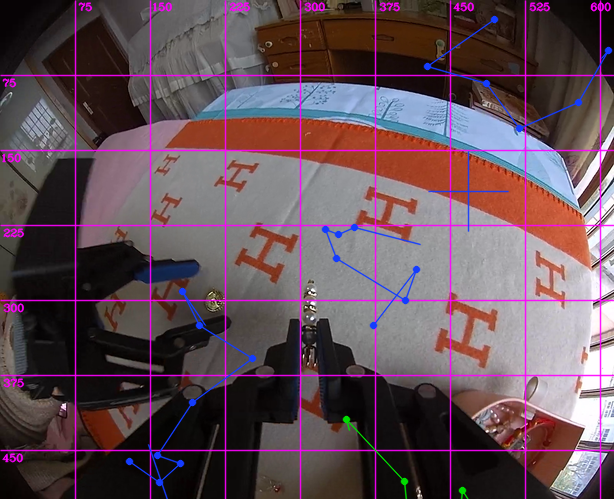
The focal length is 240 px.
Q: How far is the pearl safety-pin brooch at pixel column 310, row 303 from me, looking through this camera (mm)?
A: 133
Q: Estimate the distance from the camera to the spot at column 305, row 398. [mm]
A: 142
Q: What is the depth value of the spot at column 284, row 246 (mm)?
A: 194
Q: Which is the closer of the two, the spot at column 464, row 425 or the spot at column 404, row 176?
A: spot at column 464, row 425
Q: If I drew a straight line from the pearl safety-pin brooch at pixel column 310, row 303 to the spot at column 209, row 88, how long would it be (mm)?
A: 1463
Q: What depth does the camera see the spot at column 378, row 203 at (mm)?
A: 190
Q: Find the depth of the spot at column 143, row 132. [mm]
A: 767
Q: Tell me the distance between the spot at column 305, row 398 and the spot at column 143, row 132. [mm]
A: 1219
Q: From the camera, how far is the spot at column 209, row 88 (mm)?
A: 987
